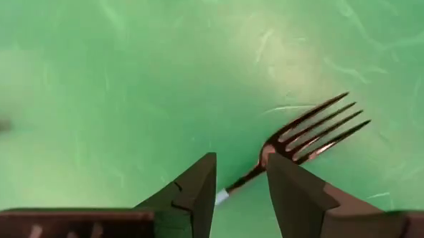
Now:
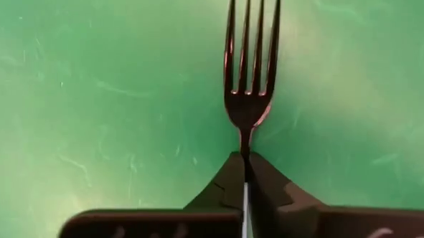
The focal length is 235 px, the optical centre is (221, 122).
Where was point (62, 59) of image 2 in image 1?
[161, 64]
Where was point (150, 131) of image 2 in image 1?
[218, 126]
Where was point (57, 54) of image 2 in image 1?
[158, 60]
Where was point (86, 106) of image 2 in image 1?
[172, 101]
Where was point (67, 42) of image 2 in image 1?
[167, 52]
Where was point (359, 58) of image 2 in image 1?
[397, 87]
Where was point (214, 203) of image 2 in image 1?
on the gripper
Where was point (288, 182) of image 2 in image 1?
on the gripper
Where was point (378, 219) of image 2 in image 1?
on the gripper
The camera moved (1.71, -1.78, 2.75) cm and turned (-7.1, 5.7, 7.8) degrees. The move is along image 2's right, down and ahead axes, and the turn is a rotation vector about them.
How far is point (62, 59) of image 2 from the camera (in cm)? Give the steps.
Same point in image 1: (161, 64)
Lens distortion: small
Corrected for the turn = (161, 64) rotated by (7.1, -5.7, -7.8) degrees = (123, 41)
Disparity in x = 123 - 62 = 61 px
Pixels from centre = 123 - 221 = -98 px
Depth = (focal length * move right - pixels from centre * move ahead) / disparity = (235 * 1.71 - (-98) * 2.75) / 61 = (401.85 - (-269.5)) / 61 = 671.35 / 61 = 11.0 cm
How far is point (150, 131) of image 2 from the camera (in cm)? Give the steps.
Same point in image 1: (218, 126)
Lens distortion: small
Corrected for the turn = (218, 126) rotated by (7.1, -5.7, -7.8) degrees = (193, 99)
Disparity in x = 193 - 150 = 43 px
Pixels from centre = 193 - 221 = -28 px
Depth = (focal length * move right - pixels from centre * move ahead) / disparity = (235 * 1.71 - (-28) * 2.75) / 43 = (401.85 - (-77)) / 43 = 478.85 / 43 = 11.1 cm
